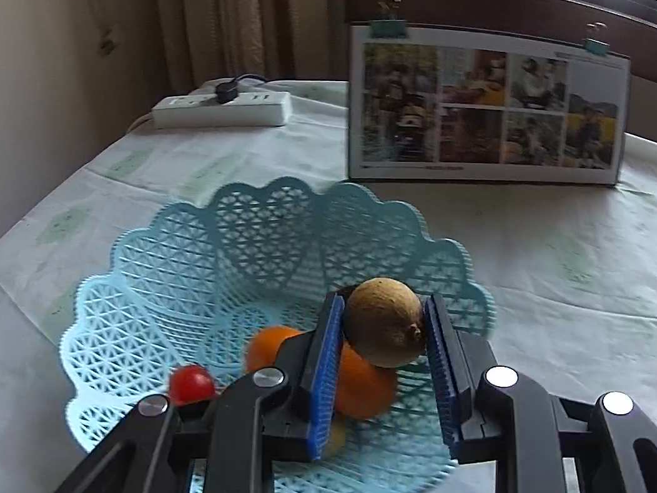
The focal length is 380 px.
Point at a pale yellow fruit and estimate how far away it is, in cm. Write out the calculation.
Pixel: (383, 314)
Edge pixels: (379, 277), (386, 367)
Apparent size = sqrt((386 - 379)^2 + (367 - 277)^2) = 90 px
True size ≈ 2.8 cm
Depth = focal length * true size / apparent size = 380 * 2.8 / 90 = 11.8 cm
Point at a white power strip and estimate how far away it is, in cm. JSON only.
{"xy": [255, 109], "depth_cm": 43.0}
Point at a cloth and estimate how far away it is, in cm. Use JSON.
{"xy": [640, 286], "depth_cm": 25.1}
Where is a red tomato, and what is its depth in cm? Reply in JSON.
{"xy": [192, 382], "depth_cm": 16.0}
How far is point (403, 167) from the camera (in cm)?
34.9
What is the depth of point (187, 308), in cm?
21.2
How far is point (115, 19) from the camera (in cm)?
56.2
